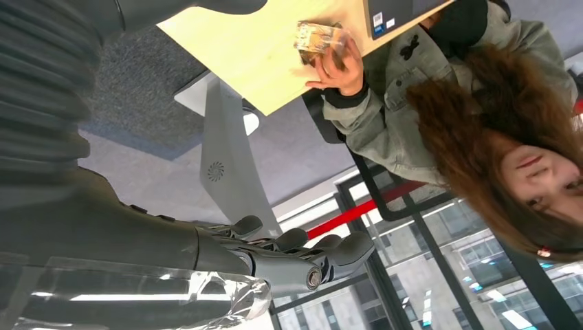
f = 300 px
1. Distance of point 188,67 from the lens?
Approx. 1.55 m.
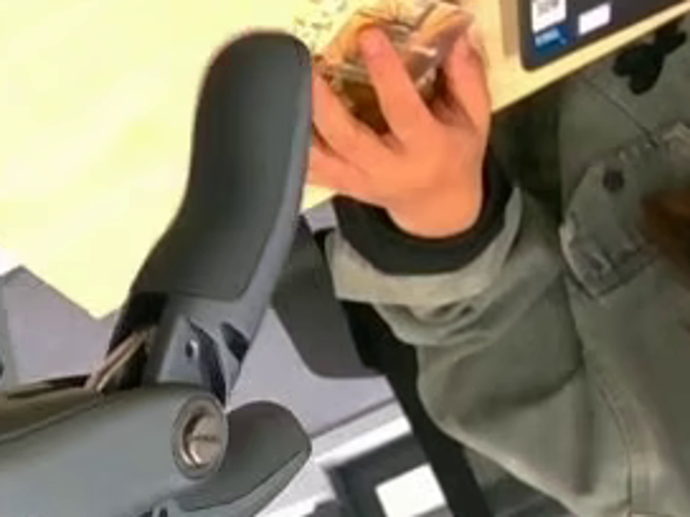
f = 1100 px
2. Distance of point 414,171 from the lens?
Approx. 0.57 m.
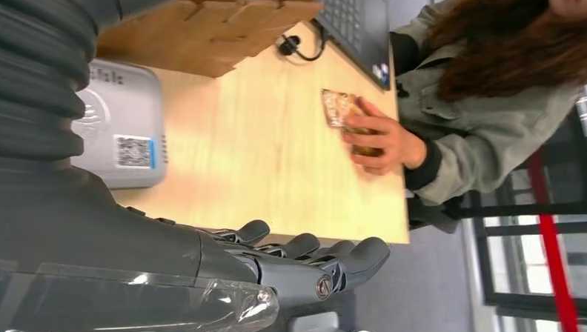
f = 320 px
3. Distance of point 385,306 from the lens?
Approx. 2.06 m.
